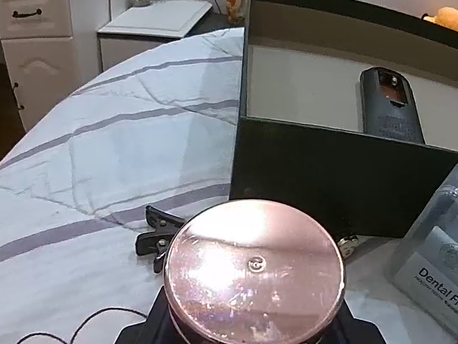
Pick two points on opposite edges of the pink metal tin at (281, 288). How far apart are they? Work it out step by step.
Real size ≈ 4.4 cm
Opposite edges: (173, 321), (343, 270)
Size in pixels = √((343 - 173)² + (321 - 270)²) = 177 px
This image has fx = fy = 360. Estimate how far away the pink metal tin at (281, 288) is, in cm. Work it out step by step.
Distance from the camera = focal length × real size / size in pixels = 360 × 4.4 / 177 = 8.9 cm
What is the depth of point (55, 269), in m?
0.127
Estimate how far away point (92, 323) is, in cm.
11.6
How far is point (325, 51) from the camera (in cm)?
31.1
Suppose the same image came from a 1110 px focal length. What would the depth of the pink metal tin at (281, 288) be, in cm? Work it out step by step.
Distance from the camera = focal length × real size / size in pixels = 1110 × 4.4 / 177 = 27.6 cm
